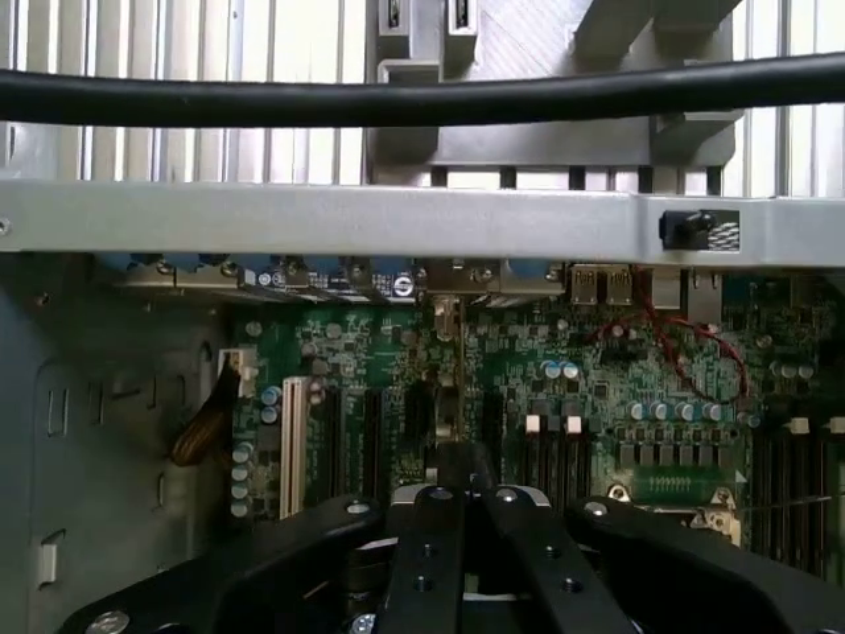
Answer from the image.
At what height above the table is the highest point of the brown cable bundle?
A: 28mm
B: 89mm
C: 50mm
B: 89mm
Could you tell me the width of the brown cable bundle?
13mm
